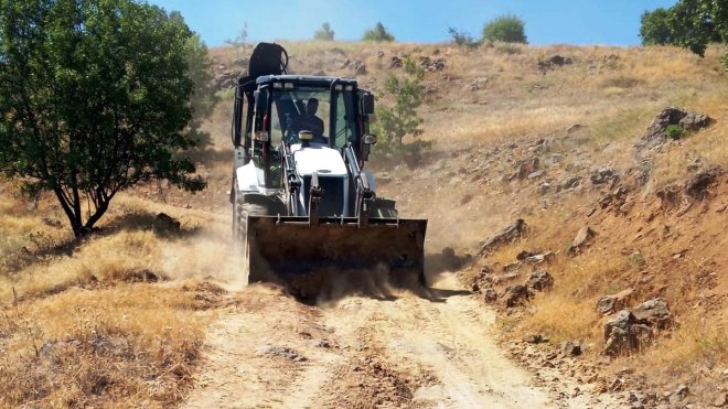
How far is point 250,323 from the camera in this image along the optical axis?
9922mm

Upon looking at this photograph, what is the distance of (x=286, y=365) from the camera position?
819cm

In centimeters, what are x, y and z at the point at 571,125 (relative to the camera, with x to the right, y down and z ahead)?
(712, -272, 2562)

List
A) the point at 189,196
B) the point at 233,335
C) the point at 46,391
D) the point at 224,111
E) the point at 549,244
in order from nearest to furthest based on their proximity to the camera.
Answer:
the point at 46,391, the point at 233,335, the point at 549,244, the point at 189,196, the point at 224,111

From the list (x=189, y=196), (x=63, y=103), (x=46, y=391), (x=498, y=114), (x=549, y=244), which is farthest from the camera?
(x=498, y=114)

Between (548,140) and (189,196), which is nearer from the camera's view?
(548,140)

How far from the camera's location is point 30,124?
18.5 metres

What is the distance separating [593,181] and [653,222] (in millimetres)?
4653

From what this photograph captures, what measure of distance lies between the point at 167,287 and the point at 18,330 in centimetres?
299

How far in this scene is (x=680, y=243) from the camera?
35.2 feet

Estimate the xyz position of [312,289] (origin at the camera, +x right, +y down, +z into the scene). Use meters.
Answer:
(-0.84, 1.38, 12.19)

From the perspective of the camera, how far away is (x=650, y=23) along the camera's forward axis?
2377 inches

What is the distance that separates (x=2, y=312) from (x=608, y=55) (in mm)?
46606

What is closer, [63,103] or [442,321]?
[442,321]

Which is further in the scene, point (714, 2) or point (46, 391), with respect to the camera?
point (714, 2)

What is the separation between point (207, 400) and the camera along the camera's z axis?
6.96 m

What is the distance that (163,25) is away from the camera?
1919 centimetres

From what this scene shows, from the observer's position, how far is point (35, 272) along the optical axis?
14.6m

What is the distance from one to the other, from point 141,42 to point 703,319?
14.9 m

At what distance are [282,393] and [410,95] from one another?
90.7 ft

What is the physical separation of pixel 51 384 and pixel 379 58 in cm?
5206

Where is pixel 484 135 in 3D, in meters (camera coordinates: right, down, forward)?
(4.71, -2.71, 29.19)

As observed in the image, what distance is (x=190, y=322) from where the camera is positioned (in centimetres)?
941
